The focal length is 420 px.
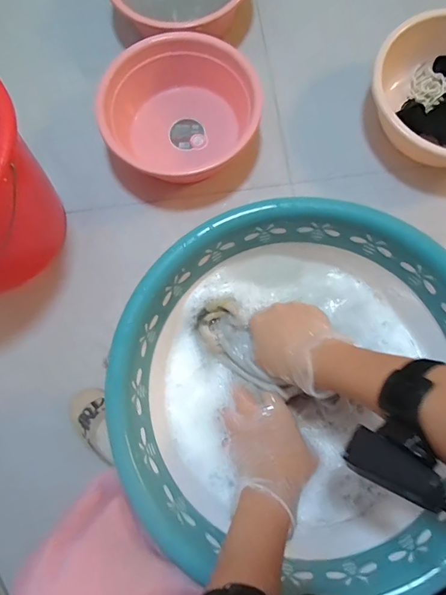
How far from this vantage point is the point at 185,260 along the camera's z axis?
43.1cm

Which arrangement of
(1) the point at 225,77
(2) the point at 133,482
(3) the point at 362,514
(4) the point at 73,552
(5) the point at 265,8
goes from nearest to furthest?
(4) the point at 73,552 → (2) the point at 133,482 → (3) the point at 362,514 → (1) the point at 225,77 → (5) the point at 265,8

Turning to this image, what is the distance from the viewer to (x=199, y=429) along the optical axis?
464mm

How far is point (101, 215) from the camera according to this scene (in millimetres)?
881

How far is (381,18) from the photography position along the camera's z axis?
1.620m

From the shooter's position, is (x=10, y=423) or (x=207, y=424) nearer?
(x=207, y=424)

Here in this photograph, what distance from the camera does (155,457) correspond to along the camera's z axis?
0.409m

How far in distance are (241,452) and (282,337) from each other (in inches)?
5.17

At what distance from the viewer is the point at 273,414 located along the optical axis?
45.5cm

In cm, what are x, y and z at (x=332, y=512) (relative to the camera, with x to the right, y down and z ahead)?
(11.2, 22.1, 42.9)

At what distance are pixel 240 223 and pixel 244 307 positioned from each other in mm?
96

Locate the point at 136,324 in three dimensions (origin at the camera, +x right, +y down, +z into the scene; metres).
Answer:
(-0.086, 0.027, 0.414)

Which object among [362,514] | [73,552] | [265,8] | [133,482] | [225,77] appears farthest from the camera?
[265,8]

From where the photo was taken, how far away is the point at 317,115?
176.2 cm

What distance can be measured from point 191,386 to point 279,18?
72.08 inches

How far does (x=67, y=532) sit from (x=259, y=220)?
0.327 metres

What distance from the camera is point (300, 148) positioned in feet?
6.093

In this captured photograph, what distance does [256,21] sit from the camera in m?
0.921

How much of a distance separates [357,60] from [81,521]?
1808mm

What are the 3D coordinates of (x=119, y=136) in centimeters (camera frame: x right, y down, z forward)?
(-19.8, -30.8, 79.5)

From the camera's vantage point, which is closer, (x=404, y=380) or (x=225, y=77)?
(x=404, y=380)
